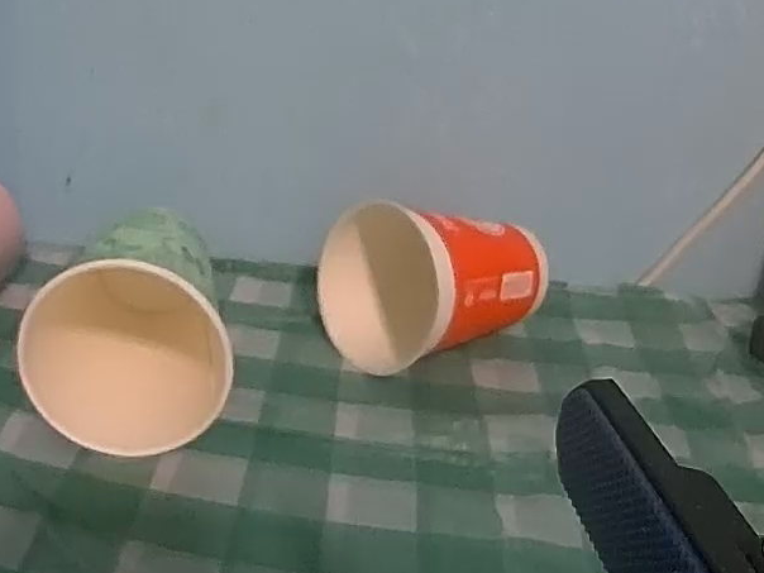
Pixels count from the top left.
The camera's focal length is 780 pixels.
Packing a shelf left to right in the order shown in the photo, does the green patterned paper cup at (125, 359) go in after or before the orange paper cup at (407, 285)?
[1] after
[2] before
[2]
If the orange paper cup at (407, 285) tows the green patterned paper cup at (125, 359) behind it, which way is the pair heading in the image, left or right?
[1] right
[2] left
[1]
